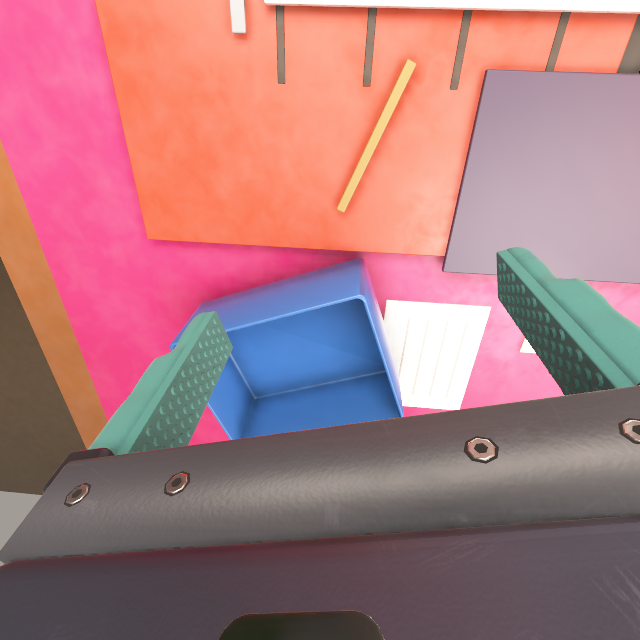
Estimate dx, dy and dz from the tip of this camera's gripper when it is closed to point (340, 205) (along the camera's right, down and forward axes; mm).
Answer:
(14, -144, 342)

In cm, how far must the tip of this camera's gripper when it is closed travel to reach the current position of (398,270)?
42.6

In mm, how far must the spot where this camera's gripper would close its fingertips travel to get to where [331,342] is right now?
480

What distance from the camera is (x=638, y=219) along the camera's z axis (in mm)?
474

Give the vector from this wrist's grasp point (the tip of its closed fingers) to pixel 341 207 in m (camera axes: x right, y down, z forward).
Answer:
(0.016, -0.142, 0.343)

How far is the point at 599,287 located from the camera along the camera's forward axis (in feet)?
1.798

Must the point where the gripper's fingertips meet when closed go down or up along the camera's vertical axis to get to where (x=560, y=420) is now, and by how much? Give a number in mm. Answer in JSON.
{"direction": "down", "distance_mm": 21}

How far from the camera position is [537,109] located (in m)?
0.421

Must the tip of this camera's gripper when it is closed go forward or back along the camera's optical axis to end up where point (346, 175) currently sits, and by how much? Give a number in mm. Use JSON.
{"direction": "forward", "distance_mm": 331}

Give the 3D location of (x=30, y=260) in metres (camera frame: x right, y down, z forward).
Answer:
(-0.463, -0.095, 0.603)

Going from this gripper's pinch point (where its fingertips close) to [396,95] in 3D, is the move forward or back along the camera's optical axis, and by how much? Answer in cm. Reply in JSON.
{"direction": "forward", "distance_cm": 27.2}

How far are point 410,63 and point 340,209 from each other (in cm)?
17.4

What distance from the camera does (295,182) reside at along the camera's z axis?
49.3cm

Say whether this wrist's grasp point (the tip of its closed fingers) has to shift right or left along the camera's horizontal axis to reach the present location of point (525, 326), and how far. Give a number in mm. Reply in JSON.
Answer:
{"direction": "right", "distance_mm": 52}

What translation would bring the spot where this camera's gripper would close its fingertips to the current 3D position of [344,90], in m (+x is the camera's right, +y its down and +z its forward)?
(0.016, -0.258, 0.282)

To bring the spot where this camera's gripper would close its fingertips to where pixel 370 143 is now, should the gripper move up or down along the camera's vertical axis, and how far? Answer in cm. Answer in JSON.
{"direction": "up", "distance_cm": 20.6}

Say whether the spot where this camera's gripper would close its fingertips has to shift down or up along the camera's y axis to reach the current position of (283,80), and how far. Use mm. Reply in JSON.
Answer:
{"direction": "up", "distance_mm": 269}

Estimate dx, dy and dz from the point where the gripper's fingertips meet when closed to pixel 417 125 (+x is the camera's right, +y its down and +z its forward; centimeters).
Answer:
(10.3, -22.4, 29.5)
